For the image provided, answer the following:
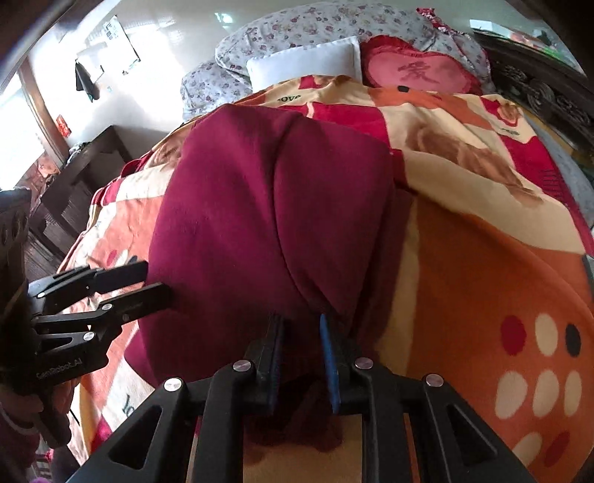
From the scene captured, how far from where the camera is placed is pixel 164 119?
1.119m

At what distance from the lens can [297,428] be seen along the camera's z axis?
4.52 inches

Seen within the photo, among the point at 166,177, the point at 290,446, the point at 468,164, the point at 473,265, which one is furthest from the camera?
the point at 166,177

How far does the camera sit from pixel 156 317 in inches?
5.26

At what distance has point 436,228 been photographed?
17.0 cm

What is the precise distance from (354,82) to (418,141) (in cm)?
30.1

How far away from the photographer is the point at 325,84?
385 millimetres

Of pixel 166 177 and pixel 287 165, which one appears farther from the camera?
pixel 166 177

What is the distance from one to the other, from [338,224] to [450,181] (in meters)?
0.149

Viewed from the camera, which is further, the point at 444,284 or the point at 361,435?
the point at 444,284

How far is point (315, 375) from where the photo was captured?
0.128 metres

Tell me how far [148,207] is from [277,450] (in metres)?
0.366

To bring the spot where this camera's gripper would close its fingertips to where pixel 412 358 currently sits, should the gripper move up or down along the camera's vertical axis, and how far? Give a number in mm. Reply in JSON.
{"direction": "down", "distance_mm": 28}

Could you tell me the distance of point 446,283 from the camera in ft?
0.494

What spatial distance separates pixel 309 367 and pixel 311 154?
0.439 feet

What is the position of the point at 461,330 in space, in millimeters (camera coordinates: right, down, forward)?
(118, 49, 131)

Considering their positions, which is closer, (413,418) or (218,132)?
(413,418)

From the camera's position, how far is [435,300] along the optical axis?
0.485 ft

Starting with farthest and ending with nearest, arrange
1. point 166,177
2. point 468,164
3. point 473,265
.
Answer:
1. point 166,177
2. point 468,164
3. point 473,265

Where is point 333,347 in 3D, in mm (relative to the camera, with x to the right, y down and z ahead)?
(14, 35, 89)

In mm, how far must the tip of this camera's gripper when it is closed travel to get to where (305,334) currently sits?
6

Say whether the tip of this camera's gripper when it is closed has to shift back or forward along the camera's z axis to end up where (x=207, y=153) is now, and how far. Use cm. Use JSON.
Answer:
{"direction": "forward", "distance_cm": 2.4}

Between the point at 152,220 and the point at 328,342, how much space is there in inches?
12.79

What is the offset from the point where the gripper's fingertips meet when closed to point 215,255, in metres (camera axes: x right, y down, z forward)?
(-0.053, -0.042, 0.006)

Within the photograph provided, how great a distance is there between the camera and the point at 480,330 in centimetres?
12.5

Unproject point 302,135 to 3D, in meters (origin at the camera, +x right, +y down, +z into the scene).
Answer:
(0.002, -0.089, 0.142)

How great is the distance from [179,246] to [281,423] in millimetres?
135
